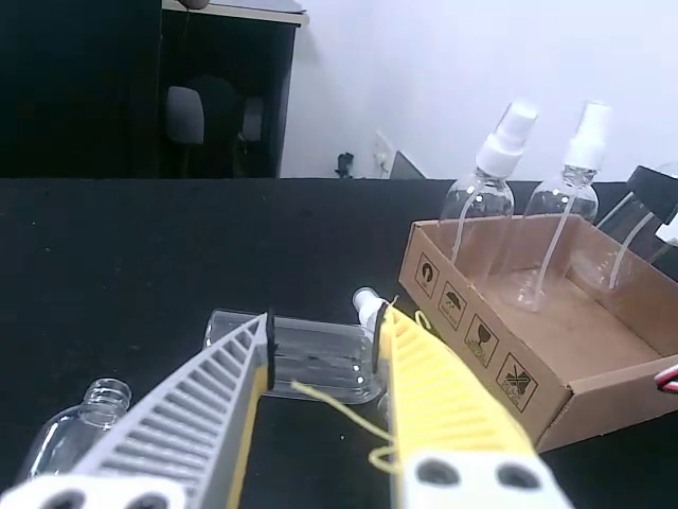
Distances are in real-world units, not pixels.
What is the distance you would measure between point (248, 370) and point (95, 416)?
164mm

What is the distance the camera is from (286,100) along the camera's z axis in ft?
5.312

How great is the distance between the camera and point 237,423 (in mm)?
96

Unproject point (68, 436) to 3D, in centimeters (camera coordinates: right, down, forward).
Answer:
(-11.8, 8.5, 22.1)

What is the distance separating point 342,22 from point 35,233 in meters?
1.364

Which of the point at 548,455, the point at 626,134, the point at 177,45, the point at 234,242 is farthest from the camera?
the point at 177,45

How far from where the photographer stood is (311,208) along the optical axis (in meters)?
0.436

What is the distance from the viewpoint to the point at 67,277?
0.316 metres

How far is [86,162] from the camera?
803 millimetres

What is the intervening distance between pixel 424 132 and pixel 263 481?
118.8cm

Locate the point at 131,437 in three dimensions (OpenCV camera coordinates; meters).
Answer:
(-0.033, 0.032, 0.082)

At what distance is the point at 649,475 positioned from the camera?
0.255m

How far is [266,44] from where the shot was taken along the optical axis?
1.503m

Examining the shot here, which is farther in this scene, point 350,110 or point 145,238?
point 350,110

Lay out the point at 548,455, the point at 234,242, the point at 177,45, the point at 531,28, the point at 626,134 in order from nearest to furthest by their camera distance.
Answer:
the point at 548,455
the point at 234,242
the point at 626,134
the point at 531,28
the point at 177,45

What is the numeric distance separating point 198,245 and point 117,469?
11.73 inches

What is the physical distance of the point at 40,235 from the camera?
346 mm

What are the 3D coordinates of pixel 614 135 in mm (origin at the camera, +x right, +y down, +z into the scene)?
(462, -183, 774)

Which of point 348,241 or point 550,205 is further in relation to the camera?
point 348,241

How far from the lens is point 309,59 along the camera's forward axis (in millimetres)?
1554

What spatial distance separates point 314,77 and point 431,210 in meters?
1.245

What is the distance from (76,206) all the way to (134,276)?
10.4 cm

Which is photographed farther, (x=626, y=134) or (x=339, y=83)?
(x=339, y=83)
